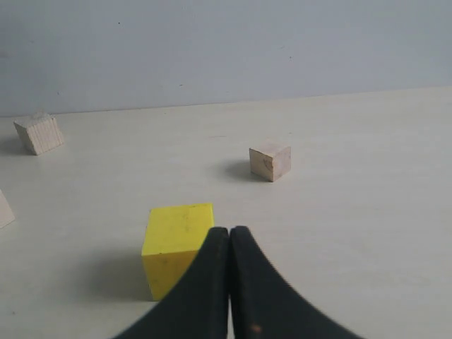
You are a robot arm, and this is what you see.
Are you pointing at the smaller pale wood cube at (x=270, y=158) closely enough that the miss is under 4.7 centimetres? Reply YES or NO. NO
Is the yellow cube at (x=178, y=229) rightward of where the gripper currently is? Reply YES or NO. NO
How much approach distance remains between the fingertips and the yellow cube at (x=178, y=229)? Give it in centimeters. No need to be exact. Don't use digits. Seventeen centimetres
How far forward along the approach axis does the smaller pale wood cube at (x=270, y=158) sit relative to the gripper's fingertips? Give it in centimeters. No need to be exact. Don't use digits. Thirty-one centimetres
